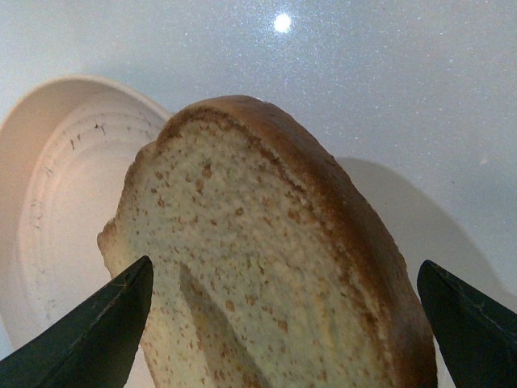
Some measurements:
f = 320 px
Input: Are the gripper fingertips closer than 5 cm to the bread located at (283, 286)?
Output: yep
